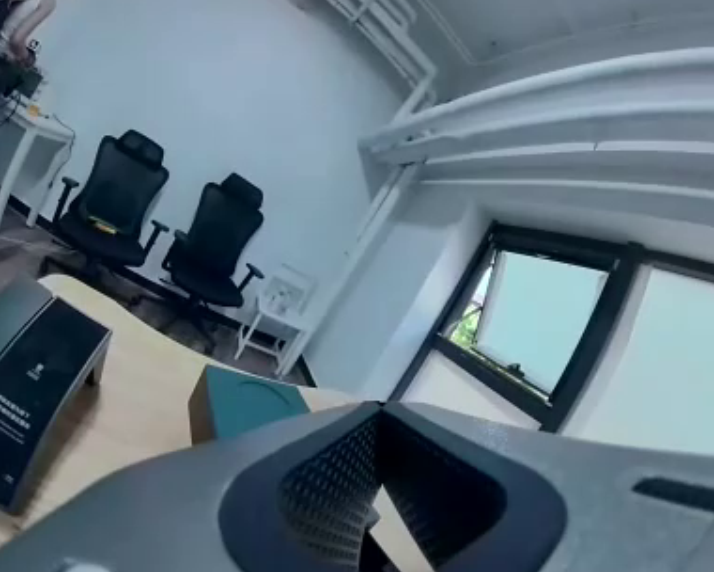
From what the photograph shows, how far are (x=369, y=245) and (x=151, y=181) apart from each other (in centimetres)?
171.9

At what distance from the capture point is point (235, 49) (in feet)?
5.705

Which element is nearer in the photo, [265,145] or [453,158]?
[453,158]

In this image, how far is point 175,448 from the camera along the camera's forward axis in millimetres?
285

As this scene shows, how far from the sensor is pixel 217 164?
6.469ft

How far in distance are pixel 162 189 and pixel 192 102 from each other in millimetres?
684

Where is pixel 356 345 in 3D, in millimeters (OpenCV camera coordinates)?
(-10, 422, 2006)

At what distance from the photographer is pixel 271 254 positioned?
236.1 cm

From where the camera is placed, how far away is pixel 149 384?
34.8cm

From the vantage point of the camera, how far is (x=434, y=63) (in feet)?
6.845

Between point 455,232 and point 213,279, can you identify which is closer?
point 455,232

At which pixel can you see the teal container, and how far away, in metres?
(245,399), 0.350 metres

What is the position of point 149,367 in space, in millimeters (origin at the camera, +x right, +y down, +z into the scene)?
(-313, 126, 378)

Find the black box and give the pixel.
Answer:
[10, 392]

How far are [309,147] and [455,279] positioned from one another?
160.6 cm

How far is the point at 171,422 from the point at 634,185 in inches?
66.71

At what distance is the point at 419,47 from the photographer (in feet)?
6.557

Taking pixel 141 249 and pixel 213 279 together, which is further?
pixel 213 279

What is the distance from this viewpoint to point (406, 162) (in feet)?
7.000
